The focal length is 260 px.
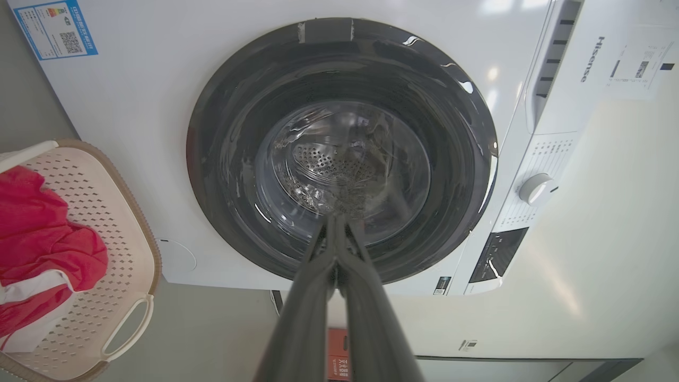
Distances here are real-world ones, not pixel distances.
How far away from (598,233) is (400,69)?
70.5 cm

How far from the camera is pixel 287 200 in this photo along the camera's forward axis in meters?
0.544

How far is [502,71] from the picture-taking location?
1.223ft

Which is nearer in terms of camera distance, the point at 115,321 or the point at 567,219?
the point at 115,321

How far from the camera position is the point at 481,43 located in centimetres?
35.3

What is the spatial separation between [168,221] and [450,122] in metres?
0.582

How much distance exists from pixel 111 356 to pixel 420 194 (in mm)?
561

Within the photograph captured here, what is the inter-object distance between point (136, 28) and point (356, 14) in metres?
0.325

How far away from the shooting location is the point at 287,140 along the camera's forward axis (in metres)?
0.471

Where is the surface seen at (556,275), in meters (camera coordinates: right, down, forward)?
(0.650, 0.218, 0.748)

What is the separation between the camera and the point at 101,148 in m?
0.471

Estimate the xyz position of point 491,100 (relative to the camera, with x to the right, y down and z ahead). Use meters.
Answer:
(0.237, -0.156, 0.394)

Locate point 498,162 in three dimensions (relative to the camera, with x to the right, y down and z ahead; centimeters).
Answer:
(28.3, -7.0, 45.0)

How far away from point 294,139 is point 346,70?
0.510 ft

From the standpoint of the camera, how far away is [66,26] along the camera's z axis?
1.202 ft

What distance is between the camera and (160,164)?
486 millimetres

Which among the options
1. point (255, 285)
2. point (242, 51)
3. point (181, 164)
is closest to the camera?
point (242, 51)

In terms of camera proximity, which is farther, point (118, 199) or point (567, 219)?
point (567, 219)

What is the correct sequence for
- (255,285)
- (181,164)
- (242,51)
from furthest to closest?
(255,285)
(181,164)
(242,51)

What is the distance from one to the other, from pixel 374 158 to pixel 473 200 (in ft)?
0.633

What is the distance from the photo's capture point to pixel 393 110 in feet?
1.295

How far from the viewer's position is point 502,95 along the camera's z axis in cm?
39.0
